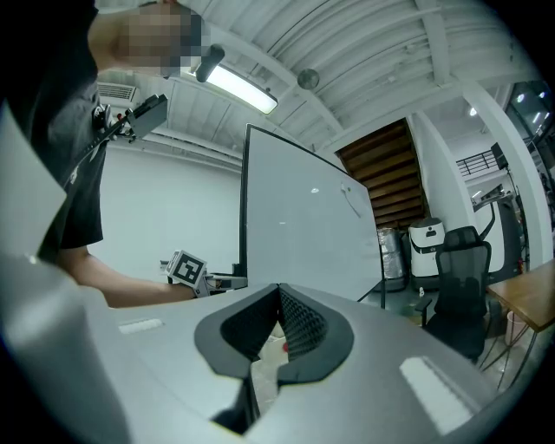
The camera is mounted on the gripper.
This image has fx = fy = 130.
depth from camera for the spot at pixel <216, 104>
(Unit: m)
~1.21 m.
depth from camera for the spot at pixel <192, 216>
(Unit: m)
~1.63 m.
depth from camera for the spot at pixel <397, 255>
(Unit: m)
~1.60 m.
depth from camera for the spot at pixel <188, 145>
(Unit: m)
~1.50 m.
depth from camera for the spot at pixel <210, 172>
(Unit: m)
~1.96 m.
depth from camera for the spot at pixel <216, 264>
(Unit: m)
~1.66 m.
